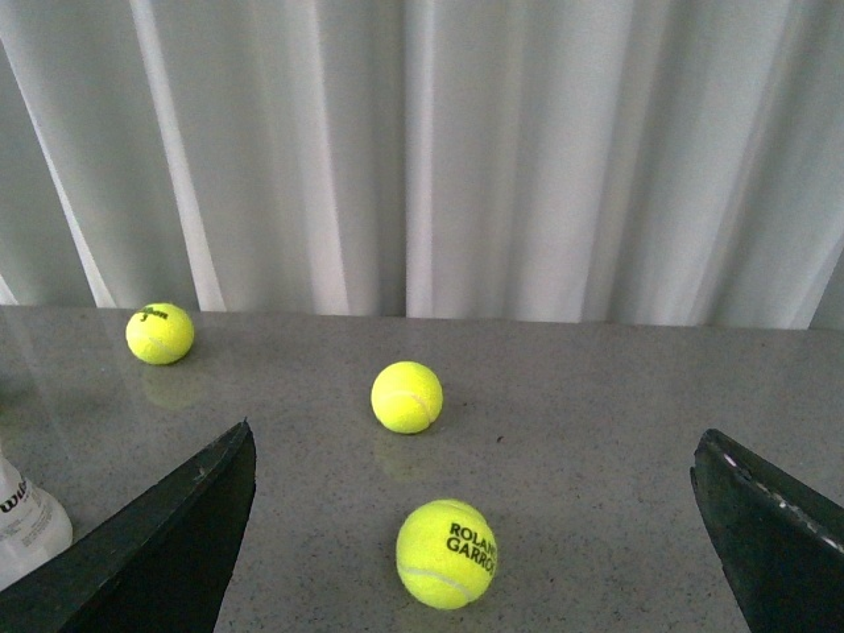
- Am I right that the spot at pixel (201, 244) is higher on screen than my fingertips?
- yes
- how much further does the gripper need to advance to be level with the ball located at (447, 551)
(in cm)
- around 13.4 centimetres
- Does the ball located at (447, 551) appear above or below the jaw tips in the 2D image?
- below
